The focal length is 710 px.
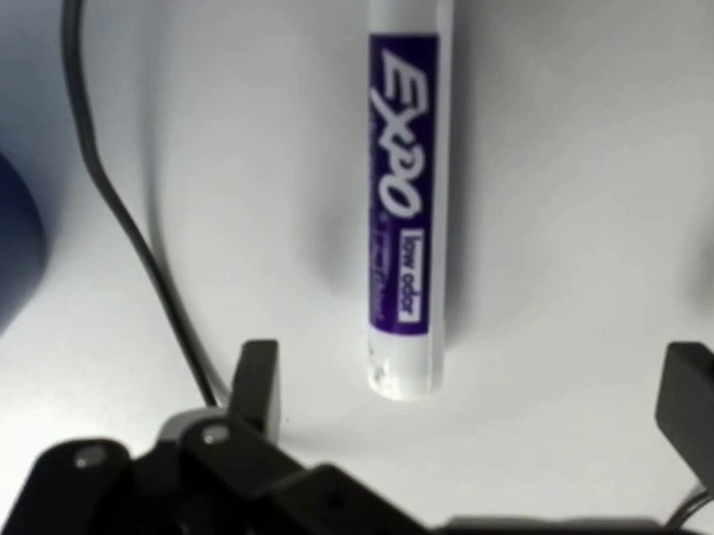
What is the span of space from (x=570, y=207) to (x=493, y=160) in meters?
0.022

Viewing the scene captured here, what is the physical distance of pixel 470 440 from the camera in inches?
7.56

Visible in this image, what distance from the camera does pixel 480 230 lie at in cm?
17.3

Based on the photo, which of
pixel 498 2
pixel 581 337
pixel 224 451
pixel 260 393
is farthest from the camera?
pixel 581 337

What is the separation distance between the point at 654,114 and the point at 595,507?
10.8 cm

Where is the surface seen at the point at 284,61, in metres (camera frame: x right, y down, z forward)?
(-0.017, -0.047, 0.162)

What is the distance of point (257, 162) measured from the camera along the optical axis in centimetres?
17.0

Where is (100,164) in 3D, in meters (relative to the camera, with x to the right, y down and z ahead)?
(-0.061, -0.024, 0.167)

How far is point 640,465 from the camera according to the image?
0.636 feet

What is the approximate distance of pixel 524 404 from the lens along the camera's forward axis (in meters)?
0.188

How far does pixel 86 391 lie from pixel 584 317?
133 millimetres

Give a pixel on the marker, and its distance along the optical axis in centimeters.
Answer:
[406,174], 15.1 centimeters

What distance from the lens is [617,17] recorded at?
157mm

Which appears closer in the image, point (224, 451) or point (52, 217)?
point (224, 451)

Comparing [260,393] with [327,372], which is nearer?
[260,393]

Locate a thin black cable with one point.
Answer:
(88,145)

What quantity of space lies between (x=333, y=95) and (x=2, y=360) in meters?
0.112

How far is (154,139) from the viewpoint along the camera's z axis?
169 millimetres

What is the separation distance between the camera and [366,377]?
187mm
